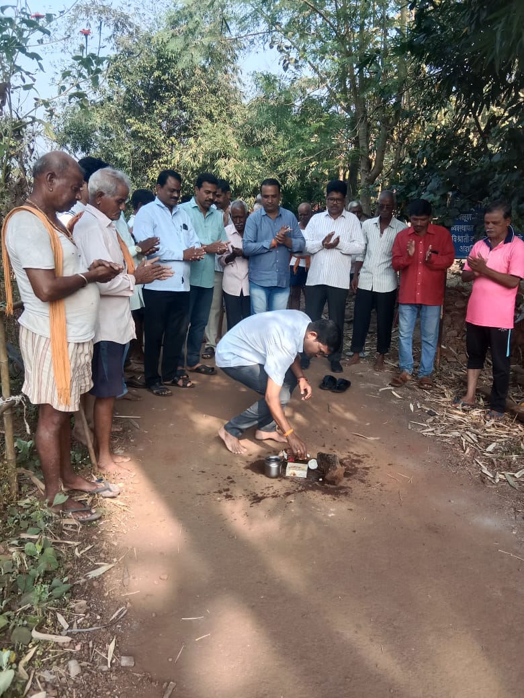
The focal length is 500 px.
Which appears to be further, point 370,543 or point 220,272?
point 220,272

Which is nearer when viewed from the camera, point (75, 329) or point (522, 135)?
point (75, 329)

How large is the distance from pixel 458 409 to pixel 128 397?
11.3ft

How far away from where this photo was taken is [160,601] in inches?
103

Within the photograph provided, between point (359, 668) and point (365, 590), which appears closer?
point (359, 668)

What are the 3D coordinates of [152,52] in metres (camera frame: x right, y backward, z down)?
(-3.69, -16.92, -10.02)

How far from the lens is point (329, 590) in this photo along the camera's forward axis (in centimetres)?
273

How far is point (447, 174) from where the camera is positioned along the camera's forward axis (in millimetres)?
6746

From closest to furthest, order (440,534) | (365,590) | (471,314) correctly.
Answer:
(365,590)
(440,534)
(471,314)

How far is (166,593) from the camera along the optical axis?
8.75ft

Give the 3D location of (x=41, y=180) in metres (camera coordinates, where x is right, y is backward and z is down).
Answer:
(-1.23, -2.80, -0.94)

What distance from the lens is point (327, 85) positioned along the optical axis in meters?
11.8

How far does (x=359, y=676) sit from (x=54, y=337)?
2329mm

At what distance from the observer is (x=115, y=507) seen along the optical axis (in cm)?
336

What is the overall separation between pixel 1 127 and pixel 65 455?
318cm

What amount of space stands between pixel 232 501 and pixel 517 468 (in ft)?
8.08

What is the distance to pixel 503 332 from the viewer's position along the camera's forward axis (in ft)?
16.1

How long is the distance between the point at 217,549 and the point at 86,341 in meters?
1.49

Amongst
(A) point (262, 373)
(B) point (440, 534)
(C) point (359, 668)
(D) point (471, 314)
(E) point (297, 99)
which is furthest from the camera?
(E) point (297, 99)

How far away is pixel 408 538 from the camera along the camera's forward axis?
10.5 feet

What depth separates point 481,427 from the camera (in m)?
4.92

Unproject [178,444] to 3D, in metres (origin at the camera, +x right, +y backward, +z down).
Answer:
(-0.72, -4.29, 0.82)

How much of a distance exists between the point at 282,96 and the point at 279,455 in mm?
11905
